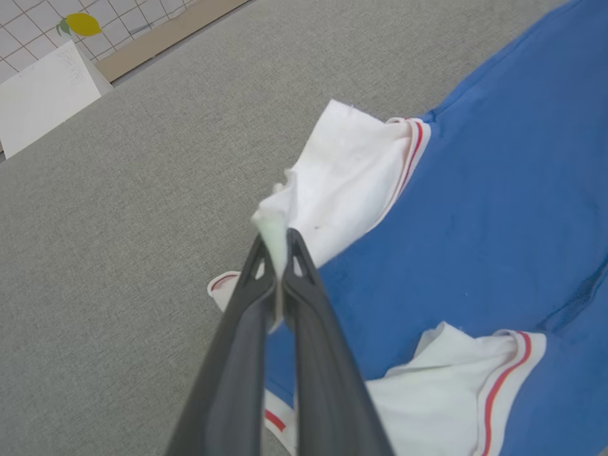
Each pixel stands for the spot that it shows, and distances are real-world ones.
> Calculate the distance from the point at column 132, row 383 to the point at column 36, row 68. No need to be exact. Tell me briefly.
75 cm or so.
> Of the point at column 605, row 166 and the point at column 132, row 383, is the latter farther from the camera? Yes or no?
No
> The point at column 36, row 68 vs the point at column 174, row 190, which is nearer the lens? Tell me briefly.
The point at column 174, row 190 sits closer.
